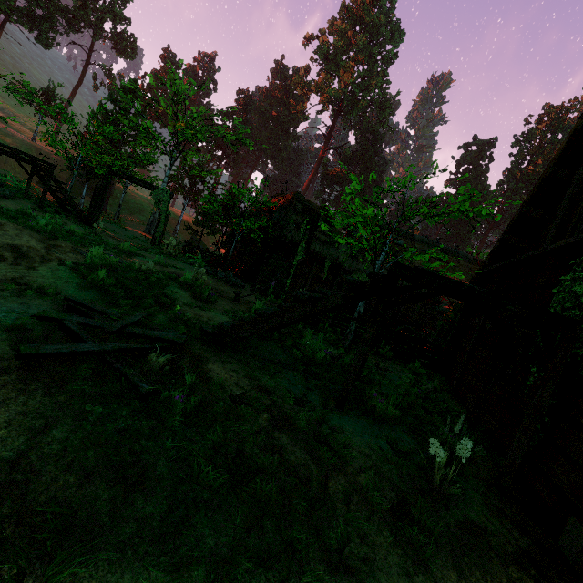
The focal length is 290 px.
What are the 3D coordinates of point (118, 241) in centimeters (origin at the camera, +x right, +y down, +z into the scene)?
(-866, -249, 1462)

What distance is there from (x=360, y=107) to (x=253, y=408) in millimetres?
55008

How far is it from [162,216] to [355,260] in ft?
44.2

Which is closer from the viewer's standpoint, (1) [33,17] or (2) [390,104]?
(1) [33,17]

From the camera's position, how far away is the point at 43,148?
3325 centimetres

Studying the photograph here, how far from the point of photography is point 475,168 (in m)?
55.4

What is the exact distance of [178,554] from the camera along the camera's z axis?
6.21 ft

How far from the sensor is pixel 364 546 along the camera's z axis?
2311mm

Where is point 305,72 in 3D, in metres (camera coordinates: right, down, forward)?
(2.74, -42.51, 56.56)

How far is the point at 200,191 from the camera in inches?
1639

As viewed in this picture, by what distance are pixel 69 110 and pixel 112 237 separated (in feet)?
267

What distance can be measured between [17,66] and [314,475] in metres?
100

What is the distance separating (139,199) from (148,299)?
4128 centimetres

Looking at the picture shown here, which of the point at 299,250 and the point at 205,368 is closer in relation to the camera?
the point at 205,368

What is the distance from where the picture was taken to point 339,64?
49.2m

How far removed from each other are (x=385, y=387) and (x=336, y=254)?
13.7 metres

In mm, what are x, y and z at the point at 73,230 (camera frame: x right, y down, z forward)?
(-8104, -2250, 10828)

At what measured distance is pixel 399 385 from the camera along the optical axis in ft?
20.4

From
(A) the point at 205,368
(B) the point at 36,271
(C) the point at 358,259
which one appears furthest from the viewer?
(C) the point at 358,259

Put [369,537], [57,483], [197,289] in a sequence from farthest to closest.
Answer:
[197,289], [369,537], [57,483]

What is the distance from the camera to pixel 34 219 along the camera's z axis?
34.3 feet

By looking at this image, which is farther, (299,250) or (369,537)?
(299,250)

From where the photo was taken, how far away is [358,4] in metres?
46.9
